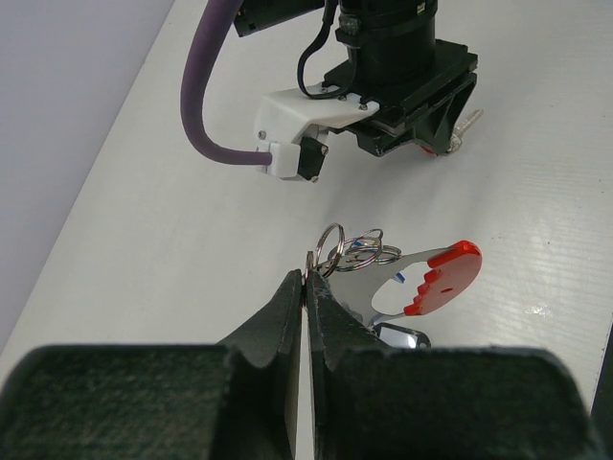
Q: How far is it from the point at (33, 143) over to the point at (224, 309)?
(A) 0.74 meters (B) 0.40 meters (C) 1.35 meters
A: (B)
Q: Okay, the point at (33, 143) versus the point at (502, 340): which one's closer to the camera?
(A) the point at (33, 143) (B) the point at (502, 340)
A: (B)
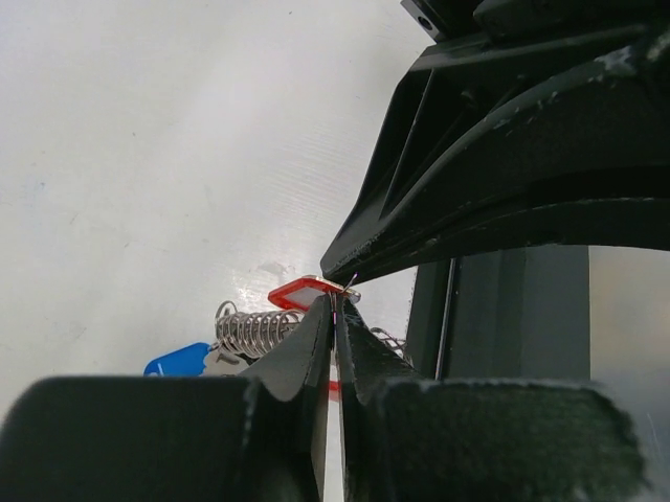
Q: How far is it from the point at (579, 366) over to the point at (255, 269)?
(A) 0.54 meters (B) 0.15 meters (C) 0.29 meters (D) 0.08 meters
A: (C)
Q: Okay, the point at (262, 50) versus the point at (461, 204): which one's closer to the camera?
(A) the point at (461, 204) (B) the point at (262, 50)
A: (A)
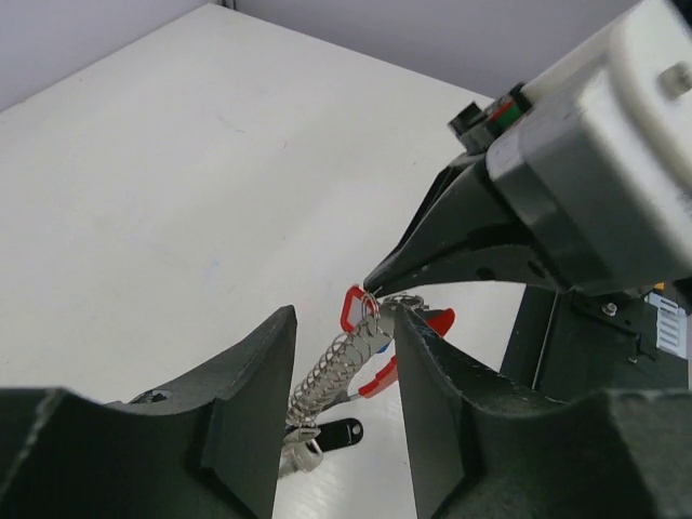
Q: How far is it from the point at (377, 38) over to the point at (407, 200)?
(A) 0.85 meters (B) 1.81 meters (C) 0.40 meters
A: (C)
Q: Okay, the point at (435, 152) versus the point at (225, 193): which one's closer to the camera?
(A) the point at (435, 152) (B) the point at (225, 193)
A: (B)
